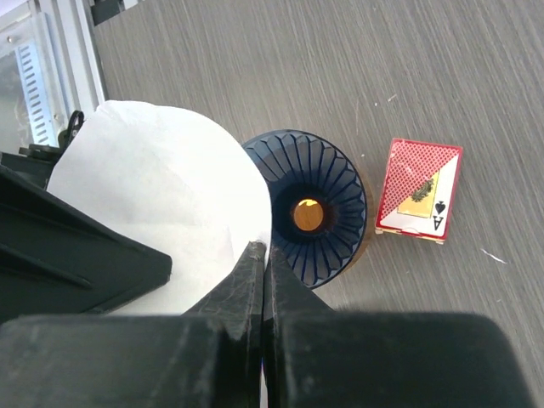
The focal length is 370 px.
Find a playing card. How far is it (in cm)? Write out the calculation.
Location: (423, 163)
Edge pixels: (410, 235), (427, 143)
Apparent size = √((427 - 410)² + (235 - 143)²) = 94 px
Actual size ≈ 9.0 cm
Depth = focal length · actual size / apparent size = 370 · 9.0 / 94 = 35.4 cm
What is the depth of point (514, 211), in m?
0.348
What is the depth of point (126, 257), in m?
0.148
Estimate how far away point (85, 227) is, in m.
0.139
